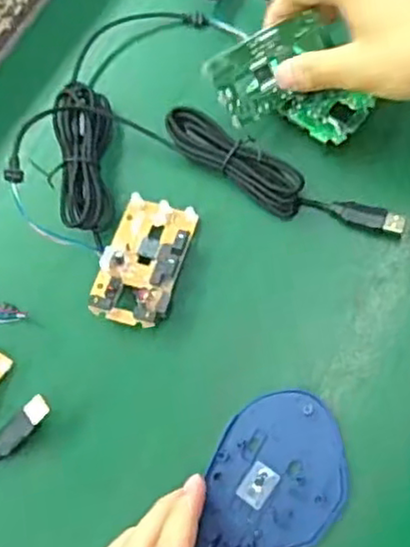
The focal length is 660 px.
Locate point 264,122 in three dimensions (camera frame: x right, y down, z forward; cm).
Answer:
(4.0, -9.6, 42.2)

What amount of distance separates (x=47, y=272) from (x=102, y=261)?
40 mm

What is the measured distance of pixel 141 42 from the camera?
0.472 meters

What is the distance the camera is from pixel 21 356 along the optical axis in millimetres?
418

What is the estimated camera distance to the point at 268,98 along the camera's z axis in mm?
417

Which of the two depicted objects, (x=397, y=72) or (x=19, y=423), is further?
(x=19, y=423)

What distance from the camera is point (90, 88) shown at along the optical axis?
46.1cm

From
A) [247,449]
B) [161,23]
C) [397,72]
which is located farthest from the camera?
[161,23]

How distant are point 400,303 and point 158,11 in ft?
0.880

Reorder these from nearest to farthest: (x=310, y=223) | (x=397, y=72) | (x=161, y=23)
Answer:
(x=397, y=72), (x=310, y=223), (x=161, y=23)

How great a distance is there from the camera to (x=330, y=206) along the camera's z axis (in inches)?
15.91

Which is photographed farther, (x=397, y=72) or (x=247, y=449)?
(x=247, y=449)

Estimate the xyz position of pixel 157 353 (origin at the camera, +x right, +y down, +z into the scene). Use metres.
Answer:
(-0.026, 0.048, 0.406)

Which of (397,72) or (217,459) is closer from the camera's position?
(397,72)

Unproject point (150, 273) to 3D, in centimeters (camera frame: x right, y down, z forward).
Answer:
(-3.0, 0.0, 41.1)

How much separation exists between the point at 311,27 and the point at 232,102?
0.067m

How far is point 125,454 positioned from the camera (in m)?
0.395

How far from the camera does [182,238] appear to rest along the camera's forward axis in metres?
0.408

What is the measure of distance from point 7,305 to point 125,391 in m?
0.091

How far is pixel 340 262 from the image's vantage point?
1.343 ft

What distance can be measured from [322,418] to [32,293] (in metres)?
0.191

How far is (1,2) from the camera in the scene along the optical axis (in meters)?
0.506

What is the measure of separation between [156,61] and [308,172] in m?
0.137
